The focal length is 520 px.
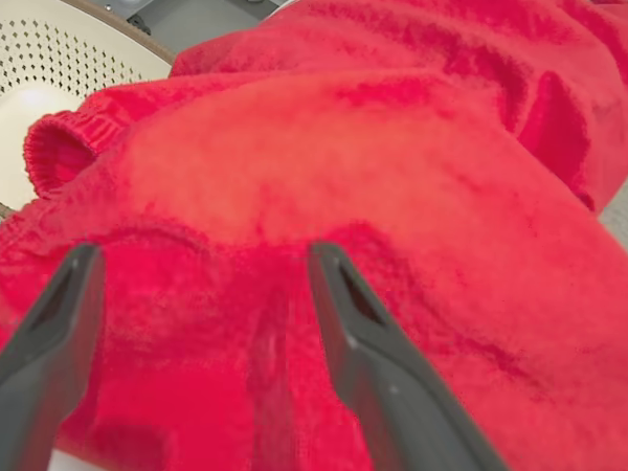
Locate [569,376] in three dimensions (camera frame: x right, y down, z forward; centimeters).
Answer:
(6.2, 3.4, 14.3)

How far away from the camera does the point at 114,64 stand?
0.492m

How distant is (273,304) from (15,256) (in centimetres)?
7.0

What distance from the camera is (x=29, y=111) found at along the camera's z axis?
1.620 feet

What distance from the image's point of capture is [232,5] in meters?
0.676

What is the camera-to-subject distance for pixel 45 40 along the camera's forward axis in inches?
18.79

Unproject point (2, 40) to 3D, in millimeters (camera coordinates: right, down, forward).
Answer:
(-316, -198, 464)

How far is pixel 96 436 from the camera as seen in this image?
12.7cm

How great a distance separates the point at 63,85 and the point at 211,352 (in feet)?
1.586

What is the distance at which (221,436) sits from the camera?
0.128 metres

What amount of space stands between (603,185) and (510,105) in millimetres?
53

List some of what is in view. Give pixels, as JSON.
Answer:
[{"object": "garment", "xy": [386, 189]}]

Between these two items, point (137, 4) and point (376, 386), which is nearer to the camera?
point (376, 386)

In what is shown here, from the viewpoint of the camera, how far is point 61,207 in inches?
5.10

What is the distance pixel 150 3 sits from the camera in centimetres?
62.7

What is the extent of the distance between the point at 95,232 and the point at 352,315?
0.074m

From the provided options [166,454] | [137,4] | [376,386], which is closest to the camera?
[376,386]

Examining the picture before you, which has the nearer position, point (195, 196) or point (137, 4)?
point (195, 196)
